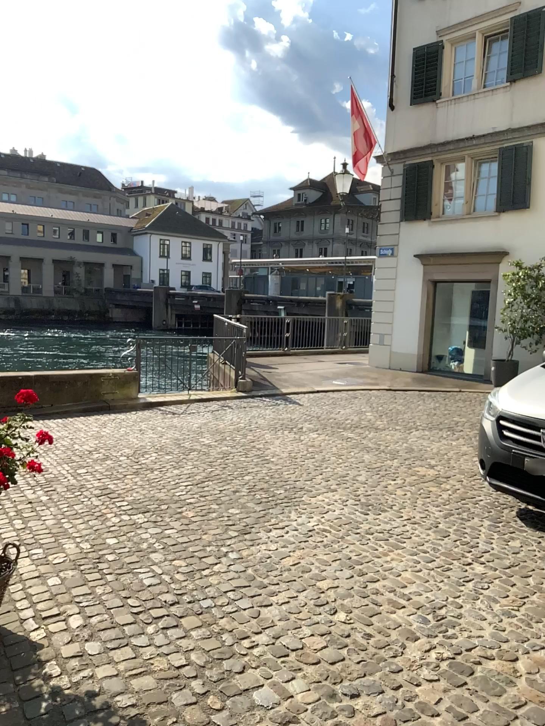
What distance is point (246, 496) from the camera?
475 centimetres

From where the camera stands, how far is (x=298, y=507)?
448 centimetres

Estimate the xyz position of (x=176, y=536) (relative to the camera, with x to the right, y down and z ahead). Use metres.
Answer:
(-0.64, 1.15, 3.96)

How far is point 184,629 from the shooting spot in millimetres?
2764

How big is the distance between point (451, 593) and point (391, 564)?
42 cm

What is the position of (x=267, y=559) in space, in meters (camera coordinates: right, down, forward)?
(-0.04, 1.17, 3.58)

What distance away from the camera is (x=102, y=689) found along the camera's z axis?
92.3 inches

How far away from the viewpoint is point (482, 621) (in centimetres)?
290

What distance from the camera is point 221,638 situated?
2697mm

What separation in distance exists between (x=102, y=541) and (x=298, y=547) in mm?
1249

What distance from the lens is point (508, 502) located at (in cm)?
466

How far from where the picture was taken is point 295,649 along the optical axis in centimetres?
262

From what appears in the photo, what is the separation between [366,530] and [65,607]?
6.41 ft

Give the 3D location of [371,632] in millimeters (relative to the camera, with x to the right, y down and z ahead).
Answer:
(447, 1237, 2760)

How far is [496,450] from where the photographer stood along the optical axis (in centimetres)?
457
